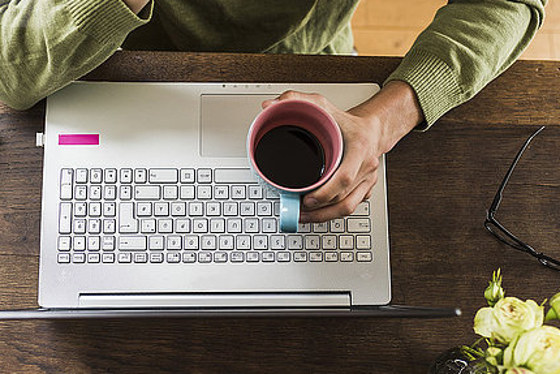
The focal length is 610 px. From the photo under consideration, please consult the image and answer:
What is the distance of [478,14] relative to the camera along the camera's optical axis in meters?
0.80

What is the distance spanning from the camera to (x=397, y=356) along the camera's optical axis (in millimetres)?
775

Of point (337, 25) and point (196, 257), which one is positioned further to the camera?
point (337, 25)

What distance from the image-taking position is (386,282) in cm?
77

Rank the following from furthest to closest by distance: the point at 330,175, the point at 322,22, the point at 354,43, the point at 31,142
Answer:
the point at 354,43 > the point at 322,22 > the point at 31,142 > the point at 330,175

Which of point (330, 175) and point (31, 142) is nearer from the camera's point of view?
point (330, 175)

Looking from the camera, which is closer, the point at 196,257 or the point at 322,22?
the point at 196,257

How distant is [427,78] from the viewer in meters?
0.80

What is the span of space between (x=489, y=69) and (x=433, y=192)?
0.17 m

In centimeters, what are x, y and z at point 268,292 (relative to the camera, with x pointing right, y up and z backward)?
(-1, -13, -75)

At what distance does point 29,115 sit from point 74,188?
0.41 ft

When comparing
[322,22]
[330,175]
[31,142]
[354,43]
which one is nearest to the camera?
[330,175]

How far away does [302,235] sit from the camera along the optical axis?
0.76 metres

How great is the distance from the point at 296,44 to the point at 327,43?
0.23ft

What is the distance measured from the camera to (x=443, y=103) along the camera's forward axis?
0.80m

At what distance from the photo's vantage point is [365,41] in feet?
5.31

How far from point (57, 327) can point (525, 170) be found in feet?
2.12

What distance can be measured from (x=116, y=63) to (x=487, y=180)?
0.52 metres

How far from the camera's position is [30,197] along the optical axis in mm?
767

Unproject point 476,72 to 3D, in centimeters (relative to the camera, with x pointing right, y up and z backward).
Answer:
(25, 15, -79)

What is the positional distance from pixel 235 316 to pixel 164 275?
10cm

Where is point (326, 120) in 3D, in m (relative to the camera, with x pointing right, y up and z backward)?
(0.05, 0.07, -0.67)

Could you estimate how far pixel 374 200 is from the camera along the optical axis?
789mm
